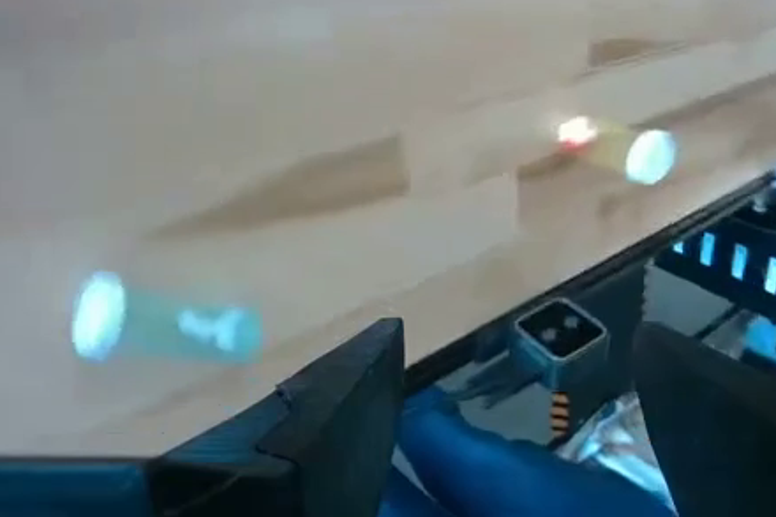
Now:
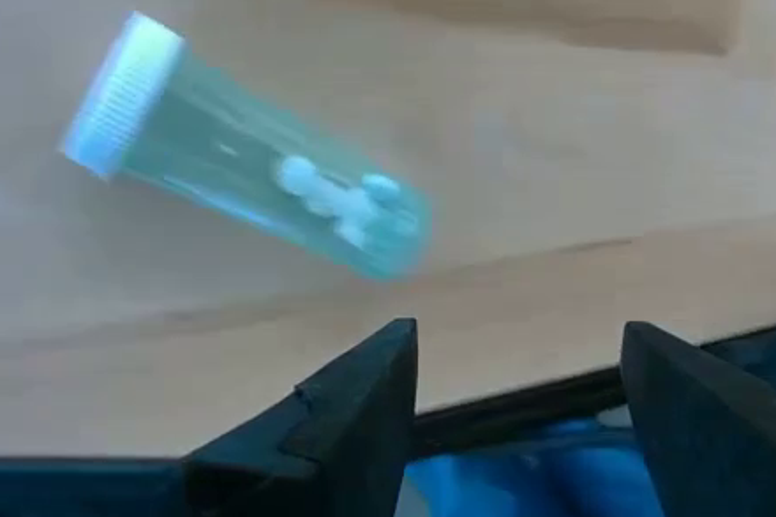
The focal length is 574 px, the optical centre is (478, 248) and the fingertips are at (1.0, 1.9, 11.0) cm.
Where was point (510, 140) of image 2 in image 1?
[301, 274]
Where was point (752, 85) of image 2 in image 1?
[428, 204]
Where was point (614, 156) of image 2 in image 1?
[363, 261]
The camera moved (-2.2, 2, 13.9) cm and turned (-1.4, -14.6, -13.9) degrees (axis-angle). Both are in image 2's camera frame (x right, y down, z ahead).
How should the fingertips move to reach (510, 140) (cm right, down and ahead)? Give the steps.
Match in image 1: (301, 274)
Lens distortion: small
Without the rotation = (301, 274) rotated by (1.4, 14.6, 13.9) degrees = (452, 235)
Parallax in y = 235 - 140 = 95 px
Pixels from centre = 235 - 248 = -13 px
Depth = (focal length * move down - pixels from centre * move ahead) / parallax = (574 * 2 - (-13) * 13.9) / 95 = (1148 - (-180.7)) / 95 = 1328.7 / 95 = 14.0 cm
Right of the camera = (x - centre x) * depth / focal length = (510 - 478) * 14.0 / 574 = 0.8 cm
Down from the camera = (y - centre y) * depth / focal length = (140 - 248) * 14.0 / 574 = -2.6 cm
Offset = (right, down, depth) - fingertips = (0.8, -2.6, 14.0) - (1.0, 1.9, 11.0) = (-0.2, -4.5, 3.0) cm
Would closing now pinch that exact spot? no
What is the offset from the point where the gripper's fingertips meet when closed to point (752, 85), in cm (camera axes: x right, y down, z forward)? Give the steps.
Match in image 1: (428, 204)
Lens distortion: small
Without the rotation = (428, 204) rotated by (1.4, 14.6, 13.9) degrees = (588, 196)
Parallax in x = 588 - 752 = -164 px
Pixels from centre = 588 - 478 = 110 px
Depth = (focal length * move right - pixels from centre * move ahead) / parallax = (574 * (-2.2) - 110 * 13.9) / (-164) = (-1262.8 - 1529) / (-164) = -2791.8 / (-164) = 17.0 cm
Right of the camera = (x - centre x) * depth / focal length = (752 - 478) * 17.0 / 574 = 8.1 cm
Down from the camera = (y - centre y) * depth / focal length = (85 - 248) * 17.0 / 574 = -4.8 cm
Offset = (right, down, depth) - fingertips = (8.1, -4.8, 17.0) - (1.0, 1.9, 11.0) = (7.1, -6.7, 6.0) cm
Would closing now pinch that exact spot? no
